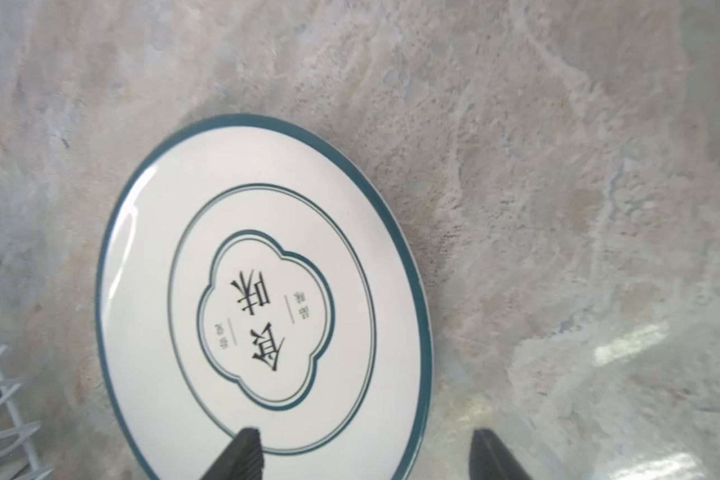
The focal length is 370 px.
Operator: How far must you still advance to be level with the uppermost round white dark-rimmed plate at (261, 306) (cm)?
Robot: 7.8 cm
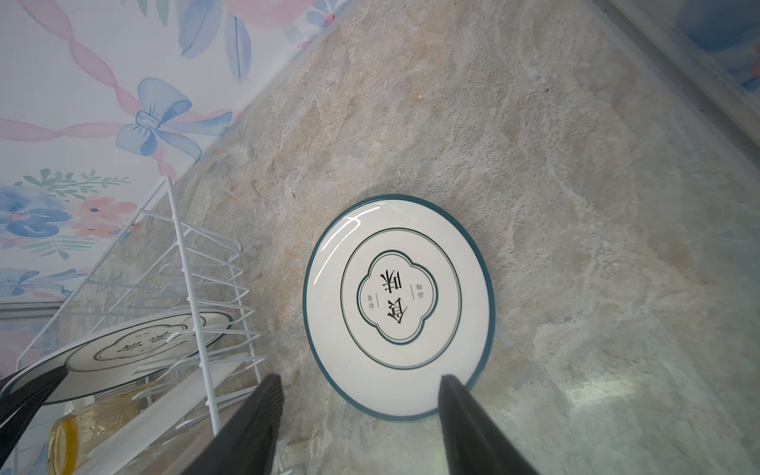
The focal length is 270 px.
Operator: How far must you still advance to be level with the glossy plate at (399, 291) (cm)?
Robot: 13.2 cm
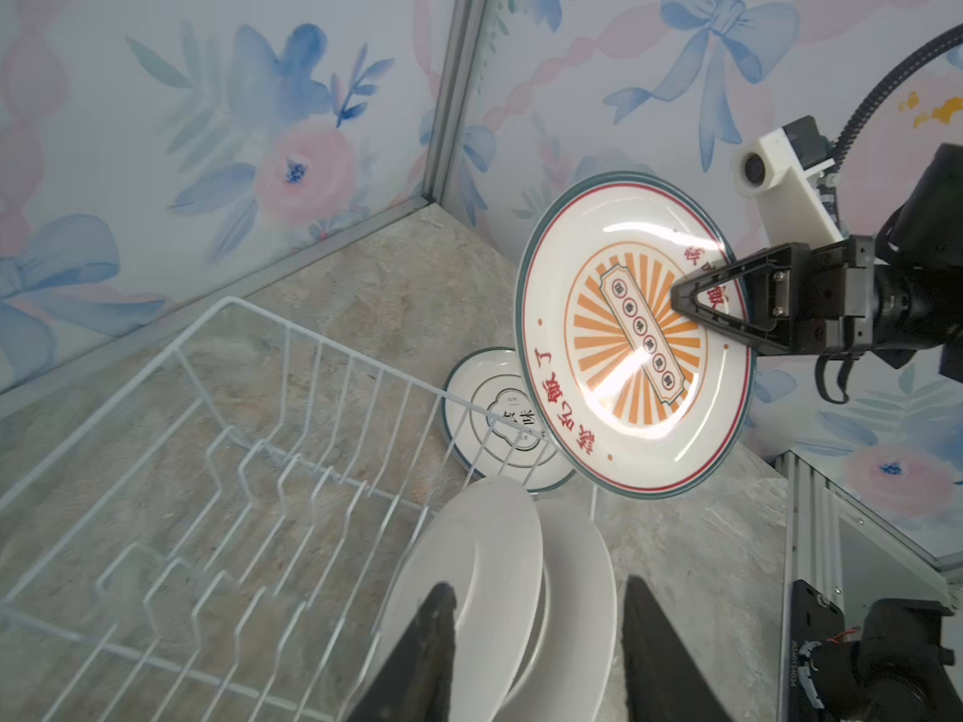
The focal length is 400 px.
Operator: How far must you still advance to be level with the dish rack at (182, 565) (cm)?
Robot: 15.3 cm
